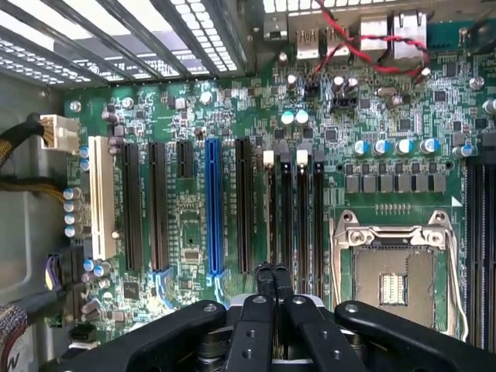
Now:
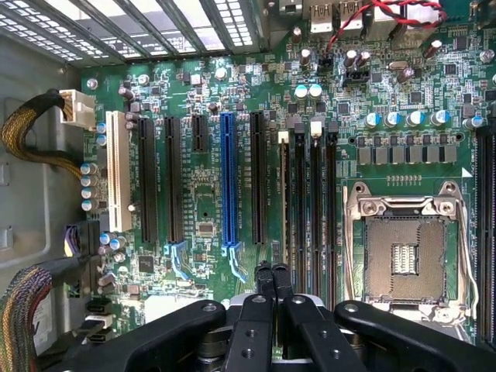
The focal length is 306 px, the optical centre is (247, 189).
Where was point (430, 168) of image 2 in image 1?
[419, 197]
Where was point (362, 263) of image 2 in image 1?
[350, 293]
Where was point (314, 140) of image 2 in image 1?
[300, 169]
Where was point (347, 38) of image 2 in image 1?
[335, 63]
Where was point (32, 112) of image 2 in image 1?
[7, 145]
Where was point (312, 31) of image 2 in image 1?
[298, 57]
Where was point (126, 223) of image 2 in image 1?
[110, 250]
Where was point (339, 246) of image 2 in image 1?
[326, 275]
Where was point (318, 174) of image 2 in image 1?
[305, 202]
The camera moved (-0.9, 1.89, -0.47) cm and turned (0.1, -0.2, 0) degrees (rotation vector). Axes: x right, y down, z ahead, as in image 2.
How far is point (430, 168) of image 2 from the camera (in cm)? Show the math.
Same point in image 1: (419, 197)
Lens distortion: small
Corrected for the turn = (419, 197) rotated by (-0.1, 0.2, 0) degrees = (420, 198)
Shift in y = 198 - 168 = 30 px
Pixels from centre = 198 - 189 = 9 px
Depth = (focal length × move down - pixels from centre × move ahead) / shift = (306 × 1.89 - 9 × (-0.47)) / 30 = (578.34 - (-4.23)) / 30 = 582.57 / 30 = 19.4 cm
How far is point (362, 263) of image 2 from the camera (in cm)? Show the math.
Same point in image 1: (350, 293)
Lens distortion: small
Corrected for the turn = (350, 293) rotated by (-0.1, 0.2, 0) degrees = (351, 294)
Shift in y = 294 - 263 = 31 px
Pixels from centre = 294 - 189 = 105 px
Depth = (focal length × move down - pixels from centre × move ahead) / shift = (306 × 1.89 - 105 × (-0.47)) / 31 = (578.34 - (-49.35)) / 31 = 627.69 / 31 = 20.2 cm
